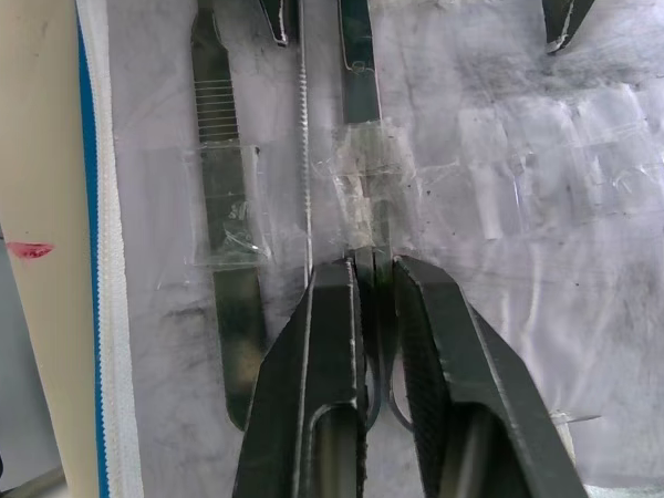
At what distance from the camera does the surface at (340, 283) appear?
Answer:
~85mm.
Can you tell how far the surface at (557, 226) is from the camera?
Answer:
~107mm.
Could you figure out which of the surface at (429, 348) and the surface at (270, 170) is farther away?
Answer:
The surface at (270, 170).
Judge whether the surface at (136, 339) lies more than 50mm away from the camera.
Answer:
Yes.
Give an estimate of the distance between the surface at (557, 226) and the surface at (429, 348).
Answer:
~60mm.
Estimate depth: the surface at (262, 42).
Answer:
~112mm.
